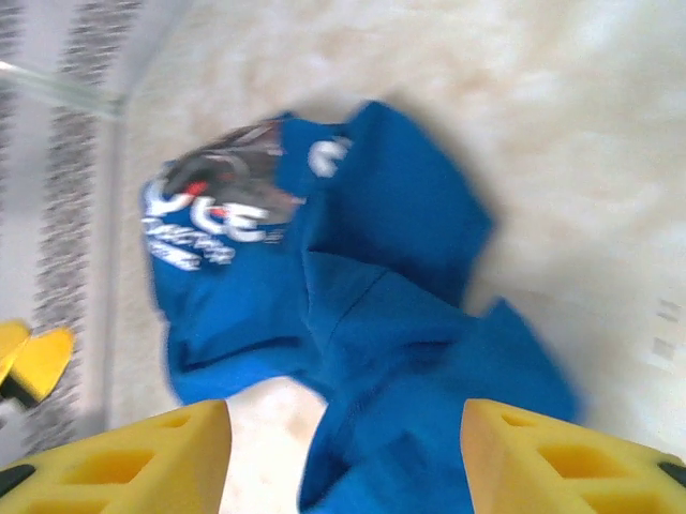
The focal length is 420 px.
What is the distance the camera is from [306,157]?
0.277 metres

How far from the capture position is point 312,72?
338 mm

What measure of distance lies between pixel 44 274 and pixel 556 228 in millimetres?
835

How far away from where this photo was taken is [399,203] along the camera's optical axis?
236mm

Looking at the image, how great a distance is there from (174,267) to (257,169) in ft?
0.368

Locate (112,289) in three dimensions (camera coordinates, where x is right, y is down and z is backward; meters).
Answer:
(-0.443, 0.054, -0.802)

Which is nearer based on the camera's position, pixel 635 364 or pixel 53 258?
pixel 635 364

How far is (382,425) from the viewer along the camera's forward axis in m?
0.186

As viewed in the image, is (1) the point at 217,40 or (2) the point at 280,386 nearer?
(2) the point at 280,386

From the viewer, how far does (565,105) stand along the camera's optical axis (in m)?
0.188

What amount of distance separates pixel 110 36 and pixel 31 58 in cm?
16.6

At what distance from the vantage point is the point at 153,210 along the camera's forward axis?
1.085 feet

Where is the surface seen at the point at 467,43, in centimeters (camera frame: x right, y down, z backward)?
(6.8, -12.0, -23.0)

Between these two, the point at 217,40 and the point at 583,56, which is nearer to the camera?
the point at 583,56

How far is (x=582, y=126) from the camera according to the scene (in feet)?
0.596

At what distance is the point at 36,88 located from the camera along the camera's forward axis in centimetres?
77.1

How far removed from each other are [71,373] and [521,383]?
2.648 ft

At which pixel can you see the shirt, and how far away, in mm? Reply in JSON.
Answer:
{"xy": [397, 321], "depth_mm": 193}
